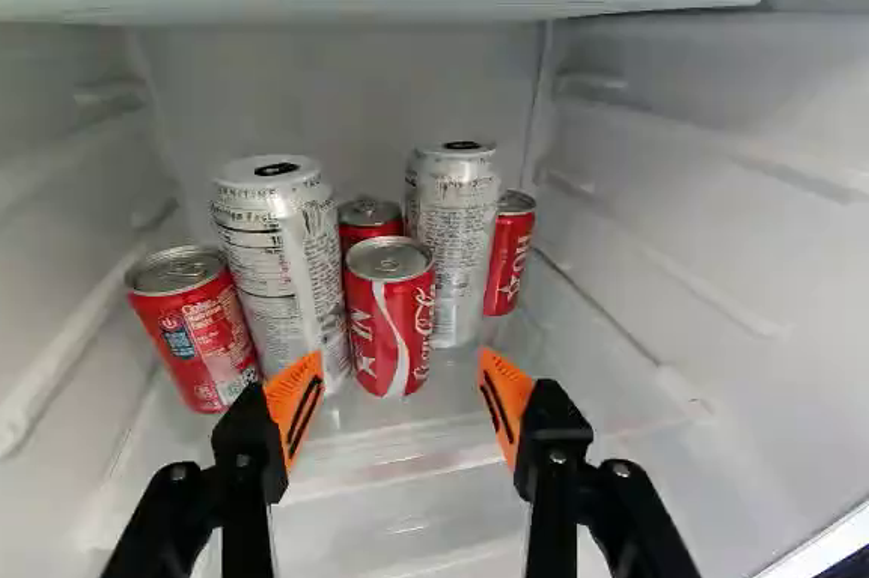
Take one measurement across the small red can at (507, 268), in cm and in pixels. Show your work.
Real span: about 10.8 cm
Edges: (500, 314), (519, 192)
Apparent span = sqrt((519 - 500)^2 + (314 - 192)^2) = 123 px
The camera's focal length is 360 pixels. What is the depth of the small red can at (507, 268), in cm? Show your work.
Depth = focal length * real span / apparent span = 360 * 10.8 / 123 = 31.6 cm
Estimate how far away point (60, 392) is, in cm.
18.6
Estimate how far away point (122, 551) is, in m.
0.09
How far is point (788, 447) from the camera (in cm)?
20.3
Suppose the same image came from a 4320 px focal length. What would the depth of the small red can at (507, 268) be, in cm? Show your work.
Depth = focal length * real span / apparent span = 4320 * 10.8 / 123 = 379.3 cm
